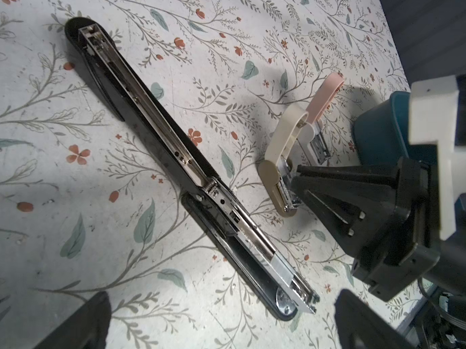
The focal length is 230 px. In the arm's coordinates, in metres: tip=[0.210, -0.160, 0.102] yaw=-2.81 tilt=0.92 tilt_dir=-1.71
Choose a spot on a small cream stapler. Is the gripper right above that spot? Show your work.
Small cream stapler: pixel (280, 153)
Going straight down, the gripper lands at: (157, 283)
Gap right in the picture ≈ 0.099 m
Gap up in the picture ≈ 0.104 m
Picture right, in the arm's axes = (cos(yaw), sin(yaw)) = (cos(-2.81), sin(-2.81)) = (-0.946, -0.326)
Picture up, in the arm's axes = (-sin(yaw), cos(yaw)) = (0.326, -0.946)
Move = gap right * picture right + gap up * picture up = 0.099 * (-0.946, -0.326) + 0.104 * (0.326, -0.946) = (-0.060, -0.131) m
Goal = tip + move = (0.210, -0.160) + (-0.060, -0.131) = (0.150, -0.291) m
Distance to move = sqrt((-0.060)^2 + (-0.131)^2) = 0.144 m
Lined up (within 0.02 m)? 0.144 >= 0.02, so no
